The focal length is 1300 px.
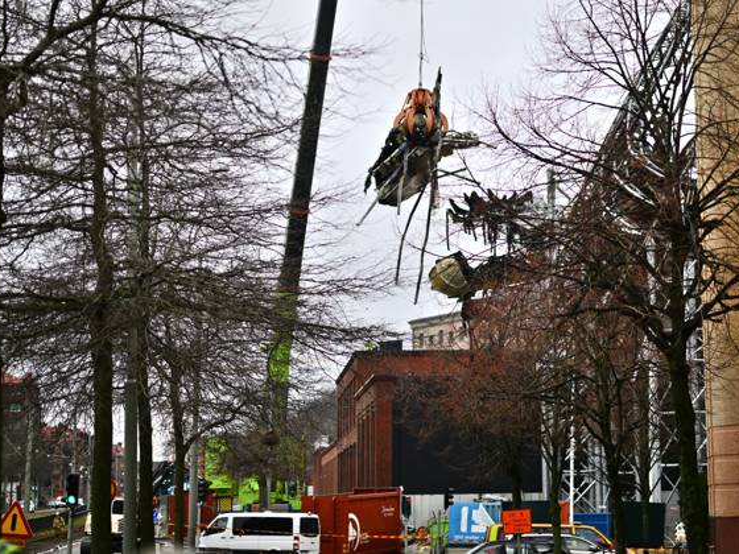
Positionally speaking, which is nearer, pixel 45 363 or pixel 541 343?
pixel 45 363

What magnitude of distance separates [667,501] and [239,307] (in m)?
32.3

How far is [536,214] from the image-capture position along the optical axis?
674 inches

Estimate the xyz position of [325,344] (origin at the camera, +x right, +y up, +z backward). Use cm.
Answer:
(-58, -89, -1707)

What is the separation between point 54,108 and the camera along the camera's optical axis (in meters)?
12.4

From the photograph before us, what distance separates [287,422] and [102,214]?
12781mm

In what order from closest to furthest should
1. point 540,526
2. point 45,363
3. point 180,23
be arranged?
point 180,23
point 45,363
point 540,526

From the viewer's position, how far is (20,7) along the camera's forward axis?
13.1 metres

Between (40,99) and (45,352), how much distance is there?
577 cm

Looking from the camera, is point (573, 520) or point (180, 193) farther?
point (573, 520)

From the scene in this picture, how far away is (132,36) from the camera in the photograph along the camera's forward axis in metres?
13.6

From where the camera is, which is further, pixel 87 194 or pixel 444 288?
pixel 444 288

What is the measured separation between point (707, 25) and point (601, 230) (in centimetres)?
340

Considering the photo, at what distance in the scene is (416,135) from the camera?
838 inches

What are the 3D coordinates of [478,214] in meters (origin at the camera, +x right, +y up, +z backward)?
(1.40, 0.81, -16.79)

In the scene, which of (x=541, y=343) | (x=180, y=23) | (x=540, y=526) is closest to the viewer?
(x=180, y=23)

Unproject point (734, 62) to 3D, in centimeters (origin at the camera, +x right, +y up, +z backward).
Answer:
(524, 308, -1867)

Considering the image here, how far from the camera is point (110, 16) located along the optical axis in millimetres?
13064

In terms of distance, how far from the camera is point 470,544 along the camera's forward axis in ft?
159

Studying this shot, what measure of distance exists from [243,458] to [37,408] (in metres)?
37.1

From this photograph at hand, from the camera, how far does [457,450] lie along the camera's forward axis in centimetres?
6566

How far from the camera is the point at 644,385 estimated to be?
32112 mm

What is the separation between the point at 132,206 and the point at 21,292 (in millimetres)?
2136
